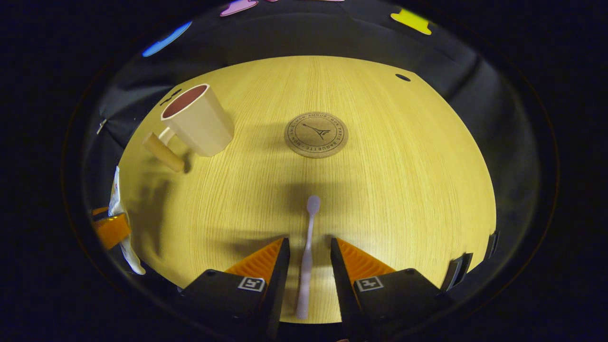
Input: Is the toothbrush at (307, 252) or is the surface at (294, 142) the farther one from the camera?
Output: the surface at (294, 142)
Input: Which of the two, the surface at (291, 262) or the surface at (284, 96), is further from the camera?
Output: the surface at (284, 96)
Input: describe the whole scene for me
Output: a gripper with orange and black fingers reaches over a light wooden table, with a pale pinkish toothbrush lying between the fingers. a cream mug with a reddish inside is to the left, and a round coaster with a dark design sits near the middle. the surroundings are dark, with a few bright colored shapes near the top edge and an orange and white item at the left edge.
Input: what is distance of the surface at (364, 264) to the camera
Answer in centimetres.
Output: 9.0 cm
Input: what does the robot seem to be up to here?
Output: it looks like the gripper is lining up to pick something up off the table.
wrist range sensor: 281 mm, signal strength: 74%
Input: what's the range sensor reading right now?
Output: the wrist range sensor reads 281 mm.
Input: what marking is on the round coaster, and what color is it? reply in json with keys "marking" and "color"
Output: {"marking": "tower-like design with a ring around it", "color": "dark"}
